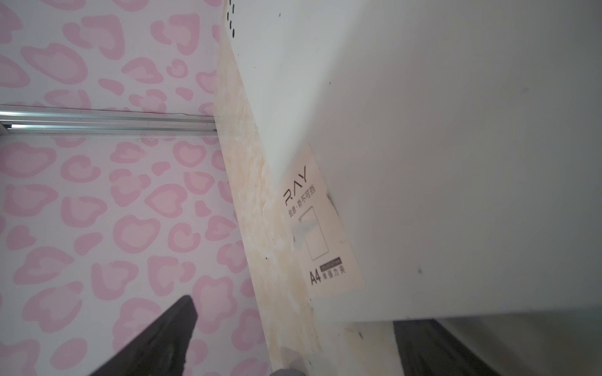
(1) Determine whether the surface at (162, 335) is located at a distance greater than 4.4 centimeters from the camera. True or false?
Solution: True
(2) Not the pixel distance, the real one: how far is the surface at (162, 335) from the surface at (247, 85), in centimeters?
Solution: My estimate is 21.7 centimeters.
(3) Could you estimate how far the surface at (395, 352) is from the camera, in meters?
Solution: About 0.112 meters.
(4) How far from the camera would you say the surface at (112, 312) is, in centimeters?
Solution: 33.1 centimeters from the camera.
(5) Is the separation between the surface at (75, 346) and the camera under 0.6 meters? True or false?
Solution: True
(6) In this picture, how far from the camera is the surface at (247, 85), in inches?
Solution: The depth is 9.0 inches.
